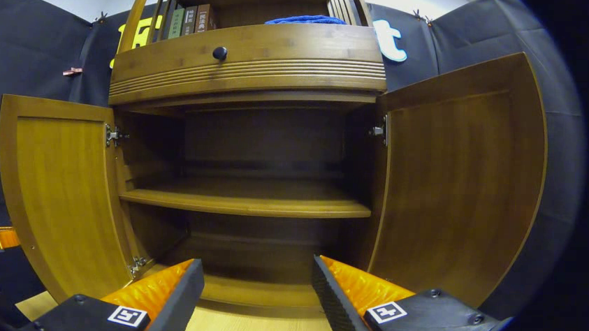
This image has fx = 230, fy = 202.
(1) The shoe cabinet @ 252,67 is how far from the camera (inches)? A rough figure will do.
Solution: Roughly 13 inches.
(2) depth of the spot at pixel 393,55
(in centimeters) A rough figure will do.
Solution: Roughly 86 centimeters.
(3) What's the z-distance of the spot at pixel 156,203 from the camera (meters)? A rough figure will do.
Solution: Roughly 0.36 meters.
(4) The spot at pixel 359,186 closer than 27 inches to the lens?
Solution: Yes.
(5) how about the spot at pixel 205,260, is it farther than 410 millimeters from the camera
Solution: Yes.
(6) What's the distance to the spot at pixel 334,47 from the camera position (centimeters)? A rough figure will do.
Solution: Roughly 32 centimeters.
